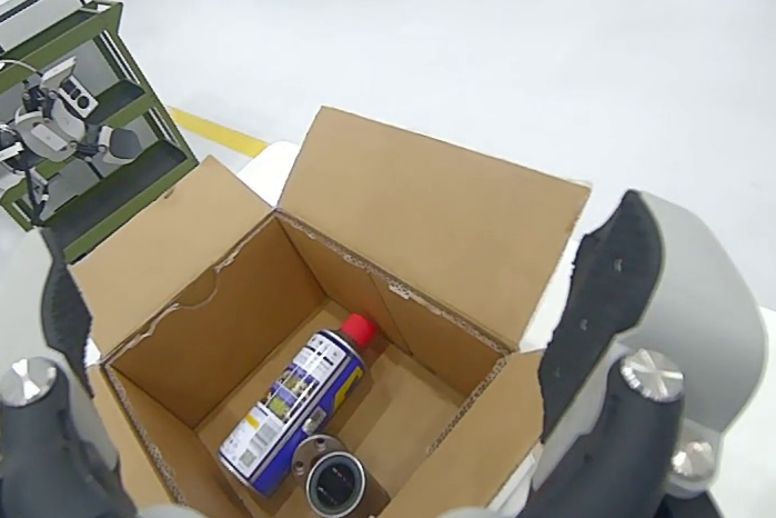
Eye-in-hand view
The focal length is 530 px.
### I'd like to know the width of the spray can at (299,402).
Approximately 2.5 inches

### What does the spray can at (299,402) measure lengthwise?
Approximately 7.6 inches

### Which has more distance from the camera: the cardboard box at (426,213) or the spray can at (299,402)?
The spray can

